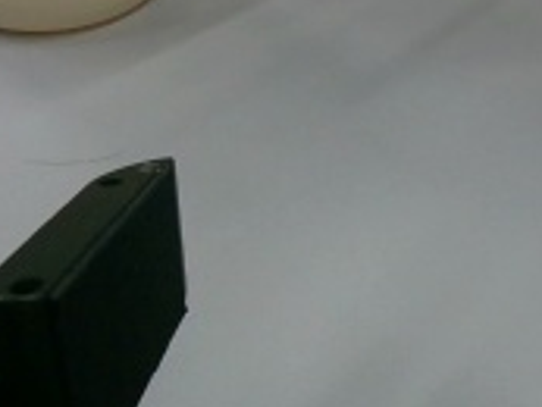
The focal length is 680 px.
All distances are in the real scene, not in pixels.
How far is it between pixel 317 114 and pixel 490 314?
3.87 inches

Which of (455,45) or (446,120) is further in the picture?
(455,45)

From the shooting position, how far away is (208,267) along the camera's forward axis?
0.691 feet

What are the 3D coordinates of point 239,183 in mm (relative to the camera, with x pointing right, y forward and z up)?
(-9, 232, 7)

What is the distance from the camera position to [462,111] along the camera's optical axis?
0.25 meters

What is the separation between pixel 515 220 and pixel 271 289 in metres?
0.09

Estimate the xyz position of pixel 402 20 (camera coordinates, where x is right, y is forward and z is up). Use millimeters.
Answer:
(58, 291, 81)

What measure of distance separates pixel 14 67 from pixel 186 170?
85 mm

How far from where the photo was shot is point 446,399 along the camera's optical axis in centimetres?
18.2

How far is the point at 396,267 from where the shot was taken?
0.688ft

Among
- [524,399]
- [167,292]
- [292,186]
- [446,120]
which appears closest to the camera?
[167,292]

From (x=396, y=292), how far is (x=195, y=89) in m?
0.11

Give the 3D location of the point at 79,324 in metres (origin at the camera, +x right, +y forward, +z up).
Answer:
(-0.019, 0.074, -0.012)

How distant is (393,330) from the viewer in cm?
19.6

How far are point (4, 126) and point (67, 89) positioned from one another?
26mm

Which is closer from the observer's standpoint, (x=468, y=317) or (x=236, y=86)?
(x=468, y=317)

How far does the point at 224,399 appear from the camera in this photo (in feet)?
0.60

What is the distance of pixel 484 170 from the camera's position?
235 mm

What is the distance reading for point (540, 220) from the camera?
220mm

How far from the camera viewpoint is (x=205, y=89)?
26.1 centimetres

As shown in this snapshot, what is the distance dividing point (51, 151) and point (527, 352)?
166 mm

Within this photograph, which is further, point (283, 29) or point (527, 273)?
point (283, 29)

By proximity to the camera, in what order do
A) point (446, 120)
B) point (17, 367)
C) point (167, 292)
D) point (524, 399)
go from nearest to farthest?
point (17, 367) → point (167, 292) → point (524, 399) → point (446, 120)
